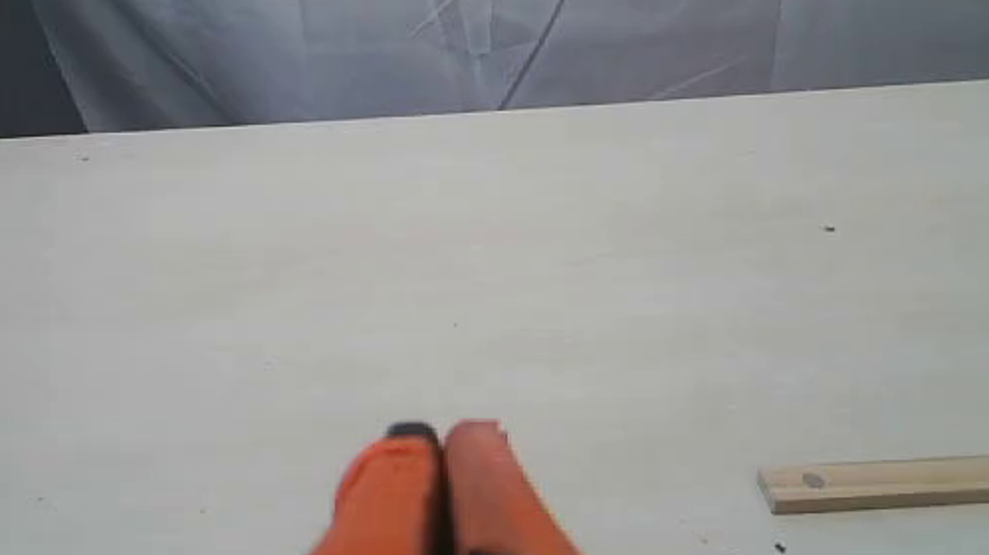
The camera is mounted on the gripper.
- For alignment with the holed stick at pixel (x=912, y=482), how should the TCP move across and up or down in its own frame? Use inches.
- right: 7.0 inches, then down: 5.8 inches
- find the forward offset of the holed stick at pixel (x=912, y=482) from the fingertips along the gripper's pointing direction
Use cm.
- 21.3 centimeters
